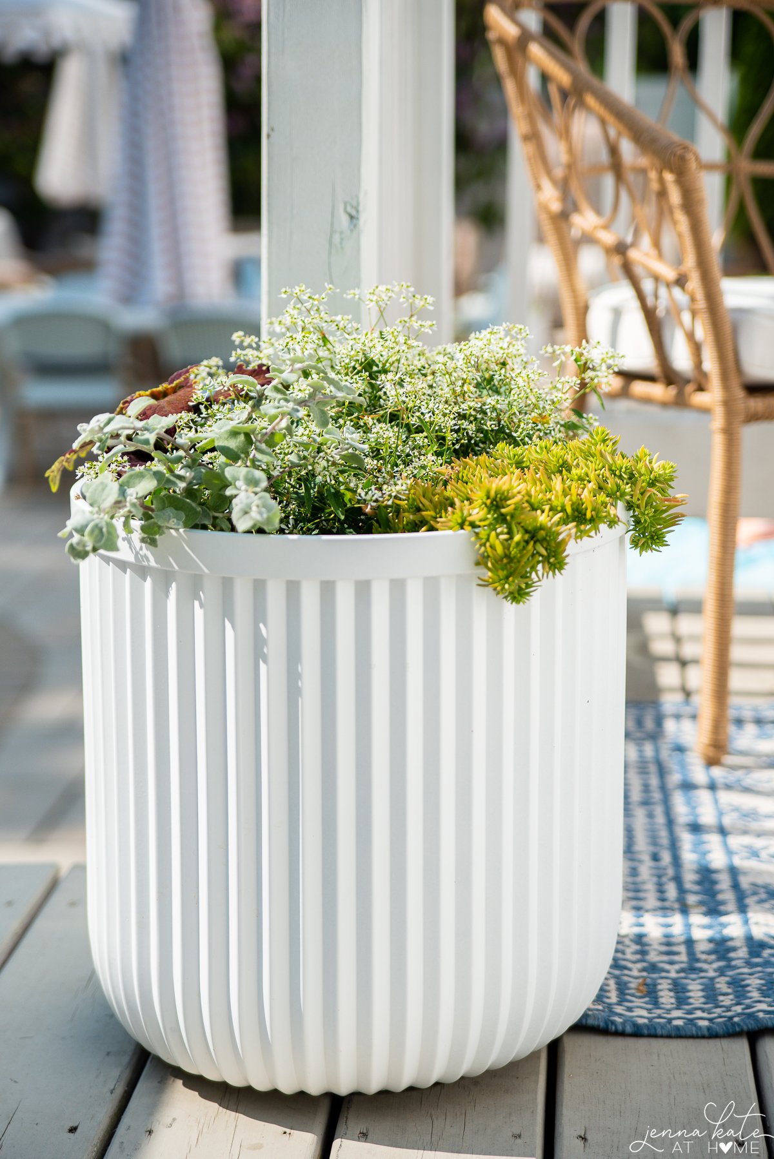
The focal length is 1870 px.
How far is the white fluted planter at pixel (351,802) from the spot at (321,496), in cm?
23.5cm.

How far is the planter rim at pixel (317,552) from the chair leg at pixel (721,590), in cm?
77.1cm.

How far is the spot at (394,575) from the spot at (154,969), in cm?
36.4cm.

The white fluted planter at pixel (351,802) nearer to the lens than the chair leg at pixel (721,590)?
Yes.

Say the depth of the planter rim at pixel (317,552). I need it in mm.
1323mm.

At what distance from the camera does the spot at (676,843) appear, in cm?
185.0cm.

